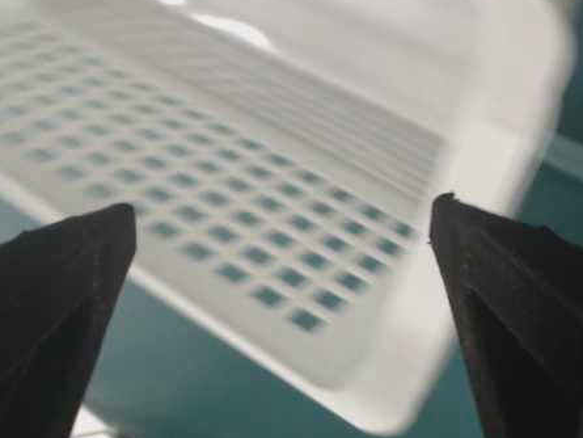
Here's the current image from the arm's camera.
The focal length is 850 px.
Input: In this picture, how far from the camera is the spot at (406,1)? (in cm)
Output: The spot at (406,1) sits about 33 cm away.
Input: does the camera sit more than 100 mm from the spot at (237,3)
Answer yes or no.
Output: yes
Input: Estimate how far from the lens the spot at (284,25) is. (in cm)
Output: That's 36 cm.
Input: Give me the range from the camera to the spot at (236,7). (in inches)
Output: I'd estimate 14 in.
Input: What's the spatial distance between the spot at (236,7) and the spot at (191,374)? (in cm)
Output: About 23 cm apart.
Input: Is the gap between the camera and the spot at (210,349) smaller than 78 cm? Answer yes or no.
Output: yes
